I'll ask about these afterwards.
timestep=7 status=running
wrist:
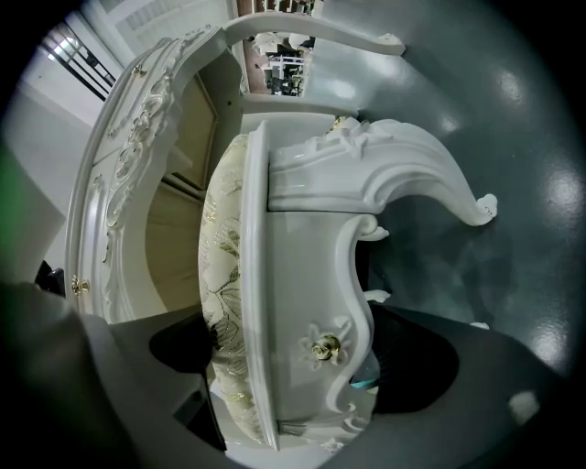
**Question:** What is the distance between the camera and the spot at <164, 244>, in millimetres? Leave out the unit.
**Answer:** 350

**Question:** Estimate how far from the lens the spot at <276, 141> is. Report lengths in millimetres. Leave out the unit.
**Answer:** 506

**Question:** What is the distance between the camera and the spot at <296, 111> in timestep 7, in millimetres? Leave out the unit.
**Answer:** 482

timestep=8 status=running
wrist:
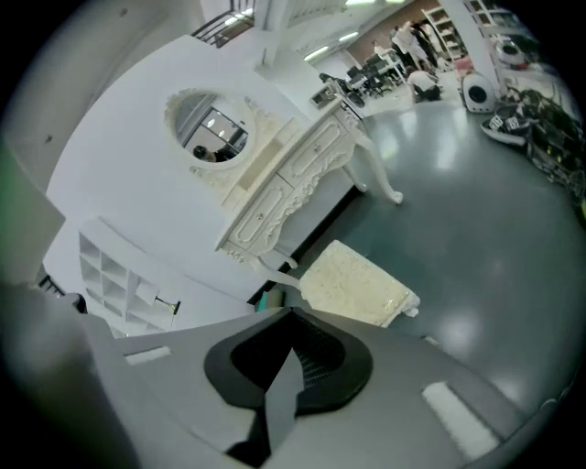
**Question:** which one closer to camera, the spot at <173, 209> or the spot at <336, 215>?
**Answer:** spot at <173, 209>

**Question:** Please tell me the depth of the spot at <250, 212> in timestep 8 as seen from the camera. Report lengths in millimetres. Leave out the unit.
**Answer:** 604

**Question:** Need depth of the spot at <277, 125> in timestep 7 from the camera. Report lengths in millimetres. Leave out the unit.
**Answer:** 500

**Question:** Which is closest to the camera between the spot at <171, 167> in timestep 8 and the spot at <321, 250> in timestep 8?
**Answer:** spot at <171, 167> in timestep 8

